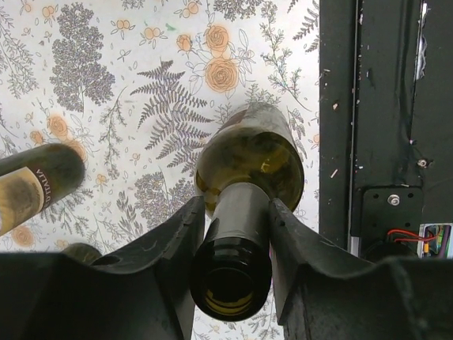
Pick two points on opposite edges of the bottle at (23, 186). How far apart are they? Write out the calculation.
Real size ≈ 7.2 cm
Opposite edges: (6, 157), (39, 211)
Size in pixels = √((39 - 6)² + (211 - 157)²) = 63 px
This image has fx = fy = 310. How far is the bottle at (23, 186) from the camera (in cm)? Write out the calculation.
Depth = focal length × real size / size in pixels = 310 × 7.2 / 63 = 35.4 cm
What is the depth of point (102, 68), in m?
0.385
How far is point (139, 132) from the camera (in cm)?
40.5
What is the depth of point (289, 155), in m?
0.195
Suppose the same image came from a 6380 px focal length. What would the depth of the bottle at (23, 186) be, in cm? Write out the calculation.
Depth = focal length × real size / size in pixels = 6380 × 7.2 / 63 = 729.1 cm
